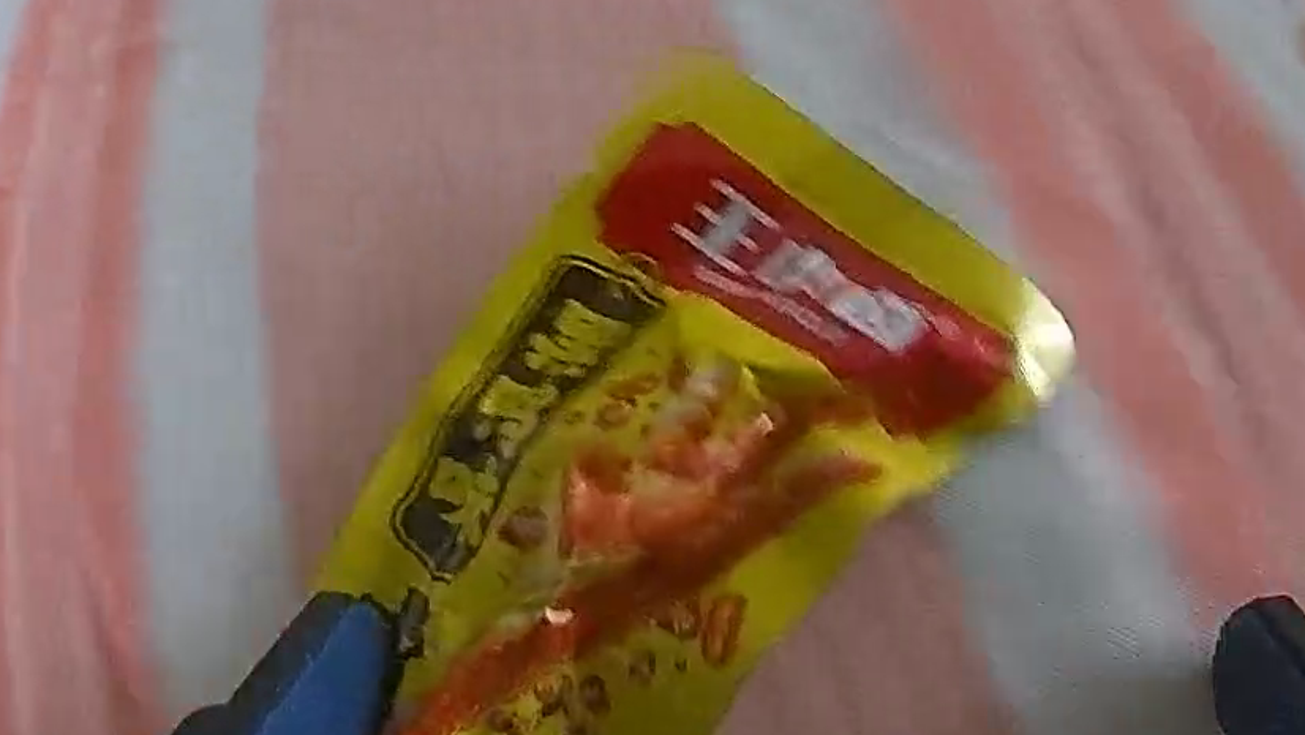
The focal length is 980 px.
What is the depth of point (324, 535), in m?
0.117
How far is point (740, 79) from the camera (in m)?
0.120
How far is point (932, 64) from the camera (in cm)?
14.6
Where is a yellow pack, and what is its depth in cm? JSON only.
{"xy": [737, 345], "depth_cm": 10.8}
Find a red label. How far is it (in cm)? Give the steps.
Location: (710, 217)
Edges: (626, 168), (978, 405)
Size in pixels = sqrt((978 - 626)^2 + (405 - 168)^2) = 424 px
True size ≈ 5.1 cm
Depth = focal length * true size / size in pixels = 980 * 5.1 / 424 = 11.8 cm
